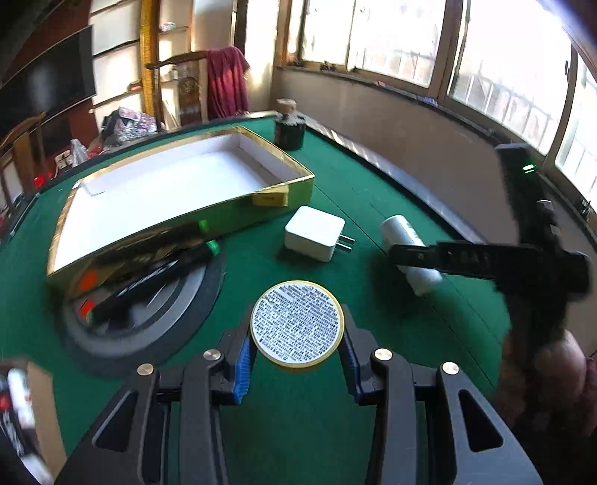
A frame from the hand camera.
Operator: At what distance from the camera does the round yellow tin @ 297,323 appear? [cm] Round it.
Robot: 9 centimeters or so.
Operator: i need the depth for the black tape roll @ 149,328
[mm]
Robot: Its depth is about 153 millimeters.
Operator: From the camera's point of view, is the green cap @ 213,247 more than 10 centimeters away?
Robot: Yes
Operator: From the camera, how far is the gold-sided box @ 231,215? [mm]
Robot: Close to 218 millimeters.
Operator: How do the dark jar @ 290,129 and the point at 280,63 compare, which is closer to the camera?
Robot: Should be the dark jar @ 290,129.
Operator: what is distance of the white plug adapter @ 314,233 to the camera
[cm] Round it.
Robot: 21 centimeters or so.
